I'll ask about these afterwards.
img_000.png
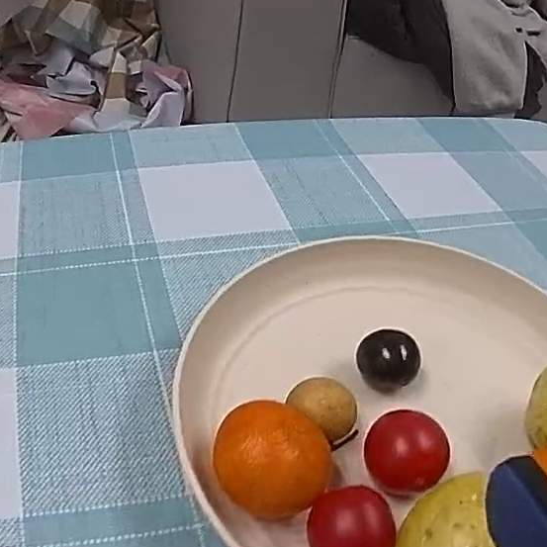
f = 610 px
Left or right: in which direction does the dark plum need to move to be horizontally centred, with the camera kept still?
left
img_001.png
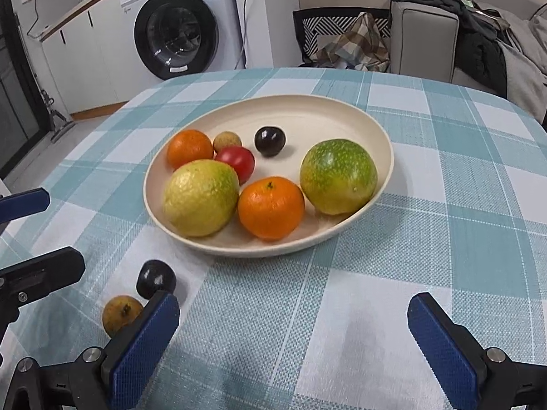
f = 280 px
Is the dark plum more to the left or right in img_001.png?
left
